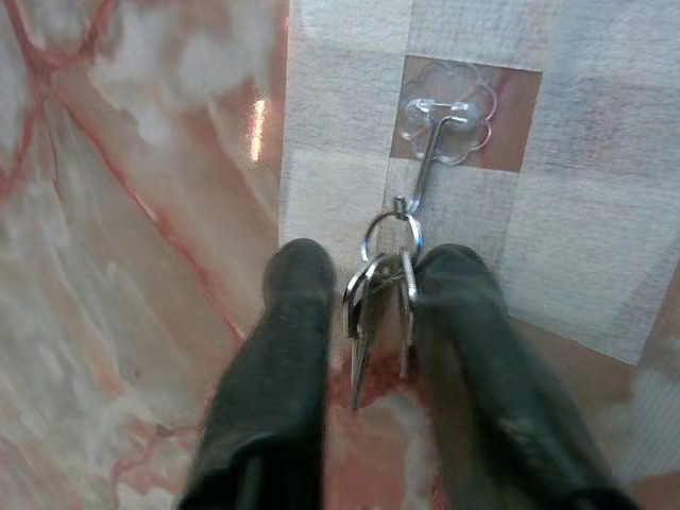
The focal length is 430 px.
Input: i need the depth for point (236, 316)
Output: About 16.4 centimeters.
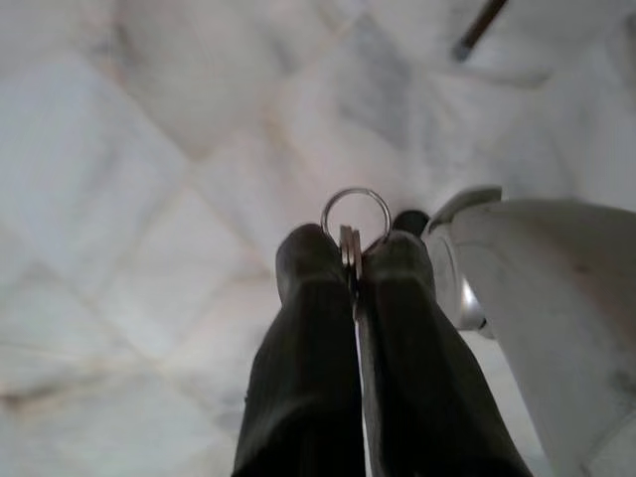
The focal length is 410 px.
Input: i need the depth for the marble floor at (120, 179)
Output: About 64.5 centimeters.
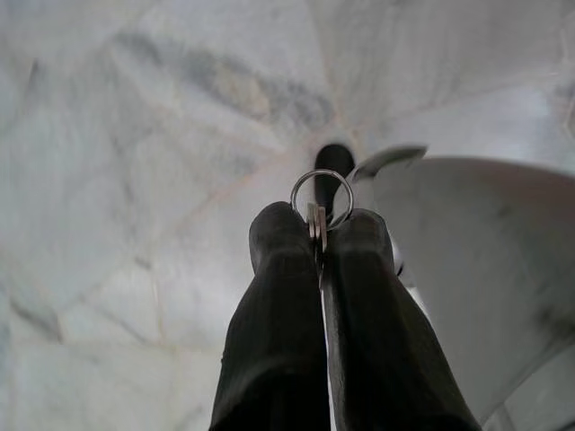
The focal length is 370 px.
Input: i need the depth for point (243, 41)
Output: About 57.8 centimeters.
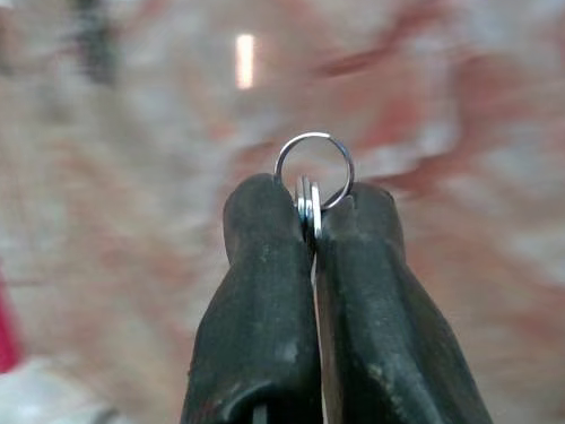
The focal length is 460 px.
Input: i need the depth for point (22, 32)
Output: About 44.9 centimeters.
